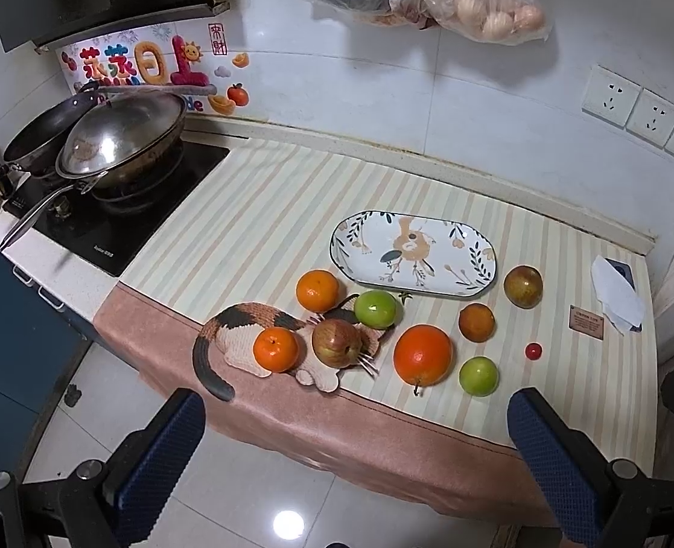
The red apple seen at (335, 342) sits 46.6cm from the camera.
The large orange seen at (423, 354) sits 44.6cm from the camera.
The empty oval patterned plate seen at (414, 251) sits 61.3cm from the camera.
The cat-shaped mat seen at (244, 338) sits 53.7cm from the camera.
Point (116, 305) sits 57.6cm from the camera.
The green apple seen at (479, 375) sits 43.7cm from the camera.
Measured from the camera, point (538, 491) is 37.5cm away.
